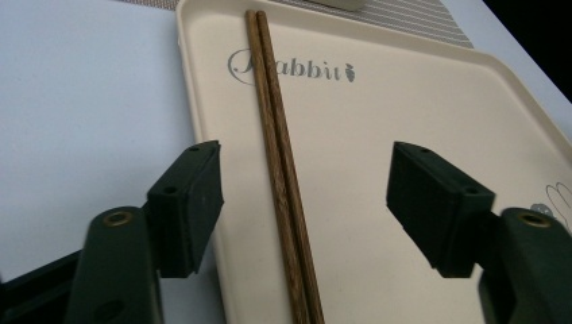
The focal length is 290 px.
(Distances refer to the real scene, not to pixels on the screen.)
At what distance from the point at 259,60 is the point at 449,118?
177mm

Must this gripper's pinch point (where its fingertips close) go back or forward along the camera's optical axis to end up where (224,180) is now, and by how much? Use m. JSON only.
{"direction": "forward", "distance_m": 0.021}

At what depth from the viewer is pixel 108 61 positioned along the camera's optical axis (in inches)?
5.67

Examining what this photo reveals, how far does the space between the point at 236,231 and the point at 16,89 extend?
10.6 centimetres

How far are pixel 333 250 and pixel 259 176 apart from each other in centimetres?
5.1

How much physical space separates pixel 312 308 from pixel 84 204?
0.321ft

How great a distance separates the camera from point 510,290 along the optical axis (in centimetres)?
6.2

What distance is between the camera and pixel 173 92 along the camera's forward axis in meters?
0.152

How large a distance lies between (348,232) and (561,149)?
1.005 ft

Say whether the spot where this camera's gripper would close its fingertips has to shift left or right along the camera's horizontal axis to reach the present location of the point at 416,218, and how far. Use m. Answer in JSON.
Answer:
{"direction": "right", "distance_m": 0.030}

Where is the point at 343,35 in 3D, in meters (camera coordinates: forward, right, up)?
(0.241, 0.047, 0.104)

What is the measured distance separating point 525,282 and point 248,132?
125 mm

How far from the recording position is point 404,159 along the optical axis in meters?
0.095

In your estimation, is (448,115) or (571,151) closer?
(448,115)

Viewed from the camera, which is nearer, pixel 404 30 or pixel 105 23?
pixel 105 23

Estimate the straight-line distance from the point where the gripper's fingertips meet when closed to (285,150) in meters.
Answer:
0.042

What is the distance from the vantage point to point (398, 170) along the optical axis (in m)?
0.099

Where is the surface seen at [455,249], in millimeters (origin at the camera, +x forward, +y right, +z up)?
(76, 44, -23)

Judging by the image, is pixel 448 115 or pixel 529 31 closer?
pixel 448 115

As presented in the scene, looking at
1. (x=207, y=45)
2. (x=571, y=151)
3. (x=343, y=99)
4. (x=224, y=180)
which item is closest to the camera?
(x=224, y=180)

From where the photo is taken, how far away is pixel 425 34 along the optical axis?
0.324 meters

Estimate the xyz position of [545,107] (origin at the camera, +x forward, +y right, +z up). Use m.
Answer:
(0.376, 0.336, 0.071)

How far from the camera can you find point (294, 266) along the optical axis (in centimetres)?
12.6

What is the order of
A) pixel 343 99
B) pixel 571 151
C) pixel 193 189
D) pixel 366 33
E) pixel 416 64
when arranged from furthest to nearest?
pixel 571 151 > pixel 416 64 > pixel 366 33 > pixel 343 99 > pixel 193 189

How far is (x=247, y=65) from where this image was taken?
180 mm

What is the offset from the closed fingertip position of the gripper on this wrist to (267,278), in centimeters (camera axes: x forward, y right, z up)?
(1.0, -1.7, -4.2)

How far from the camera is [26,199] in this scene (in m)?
0.102
